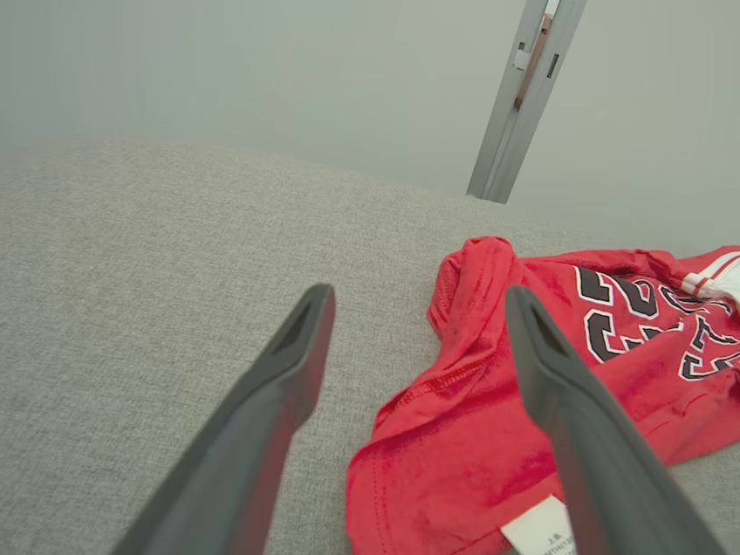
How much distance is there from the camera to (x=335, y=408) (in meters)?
0.211

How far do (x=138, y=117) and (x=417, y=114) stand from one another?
489 millimetres

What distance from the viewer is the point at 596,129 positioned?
2.264 feet

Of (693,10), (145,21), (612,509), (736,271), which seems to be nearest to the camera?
(612,509)

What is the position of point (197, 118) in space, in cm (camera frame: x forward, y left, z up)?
(76.2, 29.8, 27.8)

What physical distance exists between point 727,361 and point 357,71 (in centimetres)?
63.5

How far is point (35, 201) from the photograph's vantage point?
1.037 ft

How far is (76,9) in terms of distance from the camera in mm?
678

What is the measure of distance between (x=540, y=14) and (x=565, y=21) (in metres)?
0.038

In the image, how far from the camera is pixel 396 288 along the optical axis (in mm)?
288

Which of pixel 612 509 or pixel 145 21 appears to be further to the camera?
pixel 145 21

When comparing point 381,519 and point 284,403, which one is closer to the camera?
point 284,403

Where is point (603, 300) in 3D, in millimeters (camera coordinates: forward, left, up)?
(284, -163, -16)

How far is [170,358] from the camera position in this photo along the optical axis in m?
0.220

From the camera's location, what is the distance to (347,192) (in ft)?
1.315

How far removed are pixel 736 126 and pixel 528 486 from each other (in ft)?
2.659

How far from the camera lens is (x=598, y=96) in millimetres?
660

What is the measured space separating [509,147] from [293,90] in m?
0.379

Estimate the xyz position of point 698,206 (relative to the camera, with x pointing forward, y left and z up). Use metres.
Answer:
(0.744, -0.618, 0.135)

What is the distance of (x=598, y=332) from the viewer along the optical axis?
0.270 meters

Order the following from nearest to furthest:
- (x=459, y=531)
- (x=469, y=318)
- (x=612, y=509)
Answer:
(x=612, y=509) < (x=459, y=531) < (x=469, y=318)

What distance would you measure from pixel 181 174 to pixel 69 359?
20.9 cm

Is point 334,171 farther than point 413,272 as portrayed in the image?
Yes
